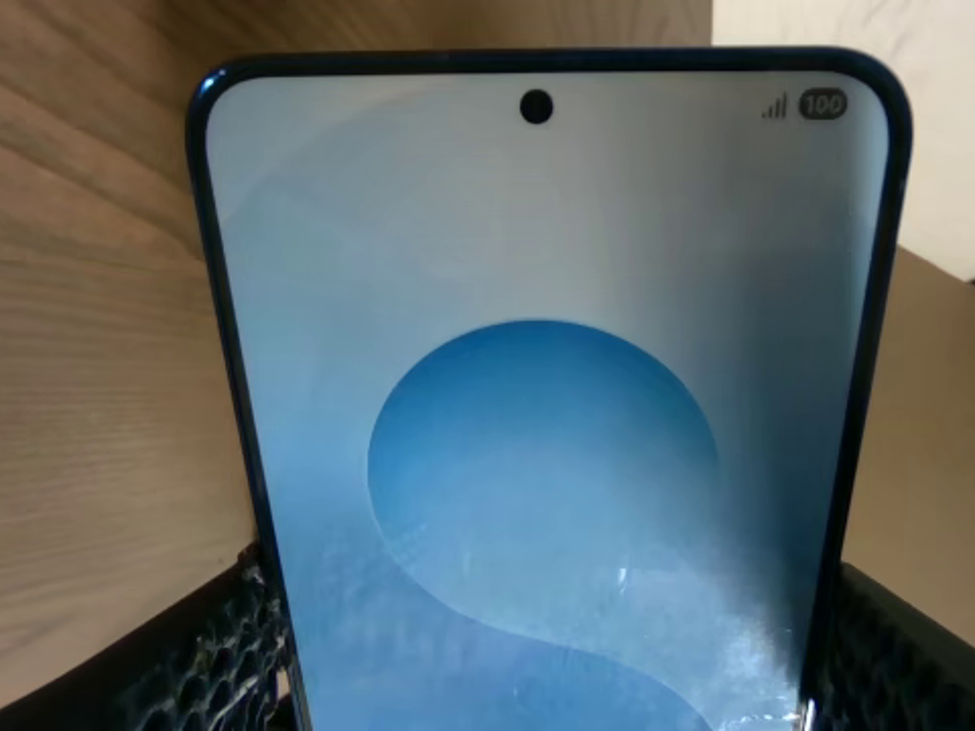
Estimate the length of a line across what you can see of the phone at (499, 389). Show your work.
Actual size ≈ 7.6 cm
Edge pixels: (234, 389), (868, 389)
Apparent size = 868 − 234 = 634 px
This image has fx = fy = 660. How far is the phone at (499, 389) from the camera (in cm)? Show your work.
Distance from the camera = focal length × actual size / apparent size = 660 × 7.6 / 634 = 7.9 cm
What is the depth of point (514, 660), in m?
0.093
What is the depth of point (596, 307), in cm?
7.6
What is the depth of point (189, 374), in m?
0.278
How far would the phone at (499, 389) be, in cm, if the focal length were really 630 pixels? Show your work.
Distance from the camera = focal length × actual size / apparent size = 630 × 7.6 / 634 = 7.6 cm
